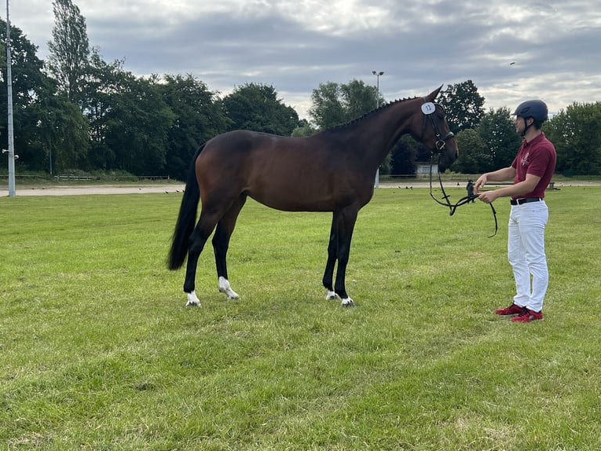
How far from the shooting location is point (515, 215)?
17.4ft

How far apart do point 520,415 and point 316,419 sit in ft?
4.73

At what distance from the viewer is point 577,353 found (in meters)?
4.17

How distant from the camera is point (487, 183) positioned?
607cm

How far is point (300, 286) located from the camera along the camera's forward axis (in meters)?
6.89

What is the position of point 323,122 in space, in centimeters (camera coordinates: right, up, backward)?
(332, 1494, -6375)

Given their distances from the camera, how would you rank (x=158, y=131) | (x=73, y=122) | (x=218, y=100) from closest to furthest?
1. (x=73, y=122)
2. (x=158, y=131)
3. (x=218, y=100)

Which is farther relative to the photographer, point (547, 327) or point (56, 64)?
point (56, 64)

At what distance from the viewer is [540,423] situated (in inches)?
116

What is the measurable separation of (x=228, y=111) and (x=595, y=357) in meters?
79.7

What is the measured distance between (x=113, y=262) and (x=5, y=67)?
46.7 metres

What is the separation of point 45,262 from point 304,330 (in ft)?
20.1

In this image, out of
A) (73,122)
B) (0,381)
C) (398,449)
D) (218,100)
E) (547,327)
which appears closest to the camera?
(398,449)

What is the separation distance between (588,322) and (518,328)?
892 mm

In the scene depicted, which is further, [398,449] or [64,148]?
[64,148]

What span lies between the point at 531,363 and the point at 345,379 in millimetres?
1753

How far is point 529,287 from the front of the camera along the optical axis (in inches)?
216

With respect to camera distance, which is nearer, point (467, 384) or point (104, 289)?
point (467, 384)

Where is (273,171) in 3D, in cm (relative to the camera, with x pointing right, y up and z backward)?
(-38, 74, -602)

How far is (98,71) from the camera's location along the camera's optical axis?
58.4 meters

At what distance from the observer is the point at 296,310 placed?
5.61 metres

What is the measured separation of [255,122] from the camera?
255 feet

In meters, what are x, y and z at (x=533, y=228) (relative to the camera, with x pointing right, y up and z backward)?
(2.73, -0.03, -5.14)
